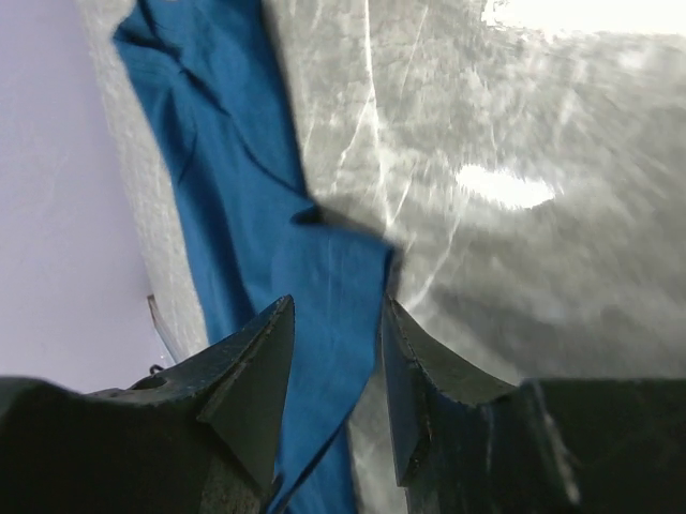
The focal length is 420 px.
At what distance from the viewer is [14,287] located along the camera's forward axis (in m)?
0.653

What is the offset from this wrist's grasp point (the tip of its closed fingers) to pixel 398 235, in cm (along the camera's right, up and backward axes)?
(2.3, 2.6, -0.8)

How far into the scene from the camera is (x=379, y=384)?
0.201m

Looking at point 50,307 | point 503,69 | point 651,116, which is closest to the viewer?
point 651,116

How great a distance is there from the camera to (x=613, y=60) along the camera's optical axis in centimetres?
8.6

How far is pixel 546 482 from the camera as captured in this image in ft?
0.101

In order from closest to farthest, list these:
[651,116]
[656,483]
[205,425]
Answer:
1. [656,483]
2. [205,425]
3. [651,116]

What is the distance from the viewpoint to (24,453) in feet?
0.110

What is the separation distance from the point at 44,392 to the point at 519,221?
10.9 centimetres

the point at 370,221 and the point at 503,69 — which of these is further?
the point at 370,221

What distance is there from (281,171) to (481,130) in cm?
10.8

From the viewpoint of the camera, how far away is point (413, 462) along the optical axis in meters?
0.073

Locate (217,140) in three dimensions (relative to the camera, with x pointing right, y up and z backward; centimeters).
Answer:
(-7.8, 6.6, -24.4)

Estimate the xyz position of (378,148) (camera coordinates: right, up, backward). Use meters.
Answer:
(0.010, 0.038, -0.152)

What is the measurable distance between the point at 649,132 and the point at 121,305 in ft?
2.793

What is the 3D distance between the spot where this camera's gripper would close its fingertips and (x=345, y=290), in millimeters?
30

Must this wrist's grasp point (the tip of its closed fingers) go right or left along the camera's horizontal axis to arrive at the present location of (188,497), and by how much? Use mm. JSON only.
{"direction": "left", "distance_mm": 20}

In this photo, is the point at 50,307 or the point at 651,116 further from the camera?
the point at 50,307

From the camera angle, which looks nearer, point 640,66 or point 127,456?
point 127,456

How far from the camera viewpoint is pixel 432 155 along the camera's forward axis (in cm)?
13.2

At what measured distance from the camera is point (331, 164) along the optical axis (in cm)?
17.8

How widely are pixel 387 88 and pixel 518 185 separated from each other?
5.6 cm

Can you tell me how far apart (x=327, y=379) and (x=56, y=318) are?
0.699 metres

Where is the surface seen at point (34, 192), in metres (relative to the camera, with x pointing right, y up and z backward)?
(-0.467, 0.093, -0.614)

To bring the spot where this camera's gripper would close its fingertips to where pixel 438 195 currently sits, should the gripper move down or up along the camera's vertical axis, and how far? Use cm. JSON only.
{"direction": "up", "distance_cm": 3.8}

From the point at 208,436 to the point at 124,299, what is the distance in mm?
814

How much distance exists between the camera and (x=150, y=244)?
606 millimetres
